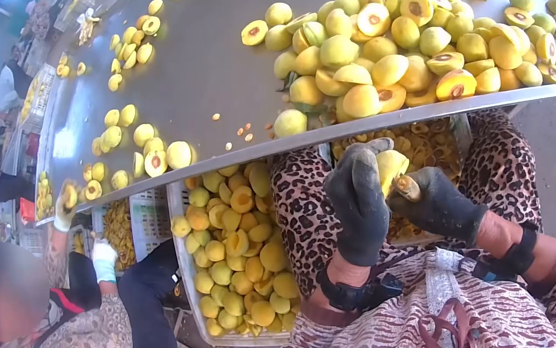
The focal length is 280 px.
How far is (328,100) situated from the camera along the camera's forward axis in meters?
0.50

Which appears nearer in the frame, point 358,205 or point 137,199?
point 358,205

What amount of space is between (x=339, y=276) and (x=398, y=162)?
14.9 centimetres

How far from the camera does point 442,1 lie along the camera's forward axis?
1.212ft

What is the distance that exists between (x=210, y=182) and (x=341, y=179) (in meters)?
0.51

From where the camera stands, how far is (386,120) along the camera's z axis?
39.3 cm

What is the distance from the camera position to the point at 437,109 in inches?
14.11

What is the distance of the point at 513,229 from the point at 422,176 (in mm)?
131

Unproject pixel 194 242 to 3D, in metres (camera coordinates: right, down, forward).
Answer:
(-0.240, 0.186, 0.733)

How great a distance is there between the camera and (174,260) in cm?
76.9

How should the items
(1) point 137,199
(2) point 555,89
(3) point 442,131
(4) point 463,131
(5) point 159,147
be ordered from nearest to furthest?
(2) point 555,89 < (4) point 463,131 < (3) point 442,131 < (5) point 159,147 < (1) point 137,199

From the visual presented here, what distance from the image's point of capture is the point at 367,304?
1.043 ft

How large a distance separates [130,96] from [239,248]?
0.59 meters

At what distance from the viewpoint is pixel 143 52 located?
0.73 m

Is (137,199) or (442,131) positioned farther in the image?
(137,199)

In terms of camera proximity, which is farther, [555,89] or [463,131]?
[463,131]

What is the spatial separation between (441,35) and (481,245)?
34.7 centimetres

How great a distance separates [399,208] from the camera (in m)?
0.32

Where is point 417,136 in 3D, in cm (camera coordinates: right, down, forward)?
(32.8, -9.0, 58.7)

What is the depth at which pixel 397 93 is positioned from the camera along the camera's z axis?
0.40 m

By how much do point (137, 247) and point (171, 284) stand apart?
198mm

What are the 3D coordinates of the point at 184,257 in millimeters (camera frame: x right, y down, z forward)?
(-278, 232, 734)

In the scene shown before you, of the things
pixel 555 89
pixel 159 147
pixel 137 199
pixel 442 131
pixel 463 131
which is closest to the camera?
pixel 555 89
